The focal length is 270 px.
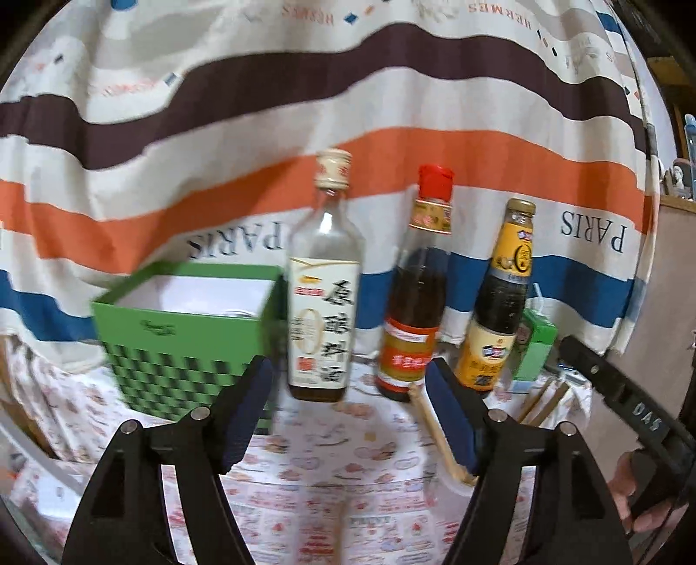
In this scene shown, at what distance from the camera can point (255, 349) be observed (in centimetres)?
18.6

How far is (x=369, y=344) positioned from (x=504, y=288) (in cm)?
16.5

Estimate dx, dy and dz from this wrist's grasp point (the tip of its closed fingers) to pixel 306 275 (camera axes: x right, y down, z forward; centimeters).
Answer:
(-3.4, -4.7, 9.7)

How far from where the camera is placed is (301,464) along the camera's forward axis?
276 mm

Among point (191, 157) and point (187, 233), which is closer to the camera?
point (191, 157)

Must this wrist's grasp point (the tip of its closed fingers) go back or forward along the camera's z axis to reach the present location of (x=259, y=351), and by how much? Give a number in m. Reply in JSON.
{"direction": "forward", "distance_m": 0.057}

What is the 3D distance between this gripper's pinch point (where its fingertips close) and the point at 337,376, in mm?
147

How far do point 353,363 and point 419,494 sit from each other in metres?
0.223

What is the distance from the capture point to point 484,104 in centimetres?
20.1

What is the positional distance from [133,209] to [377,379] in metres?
0.328

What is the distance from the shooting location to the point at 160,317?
168 mm

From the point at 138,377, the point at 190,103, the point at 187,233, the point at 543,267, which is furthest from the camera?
the point at 543,267

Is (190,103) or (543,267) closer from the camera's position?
(190,103)

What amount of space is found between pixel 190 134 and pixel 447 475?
43.0 cm

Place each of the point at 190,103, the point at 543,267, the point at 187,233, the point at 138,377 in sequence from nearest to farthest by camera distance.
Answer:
the point at 190,103 → the point at 138,377 → the point at 187,233 → the point at 543,267

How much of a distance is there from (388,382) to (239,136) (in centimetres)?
30.0

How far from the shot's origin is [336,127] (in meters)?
0.251

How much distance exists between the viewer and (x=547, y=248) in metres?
0.286

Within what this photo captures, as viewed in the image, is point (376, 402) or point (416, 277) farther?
point (376, 402)

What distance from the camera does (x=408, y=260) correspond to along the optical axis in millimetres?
253

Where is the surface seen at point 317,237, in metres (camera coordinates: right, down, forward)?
(-0.024, -0.045, 0.223)

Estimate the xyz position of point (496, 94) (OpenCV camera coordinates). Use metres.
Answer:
(0.156, -0.203, 0.188)

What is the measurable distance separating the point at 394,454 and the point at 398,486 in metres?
0.081

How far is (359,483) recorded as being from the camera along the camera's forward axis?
0.303 meters

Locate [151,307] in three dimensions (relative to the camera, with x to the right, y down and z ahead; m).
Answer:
(-0.247, 0.021, 0.273)

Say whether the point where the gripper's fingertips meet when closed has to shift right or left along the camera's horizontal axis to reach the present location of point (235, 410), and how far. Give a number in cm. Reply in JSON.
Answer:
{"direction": "left", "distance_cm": 3.5}

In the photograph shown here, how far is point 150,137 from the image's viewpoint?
0.163m
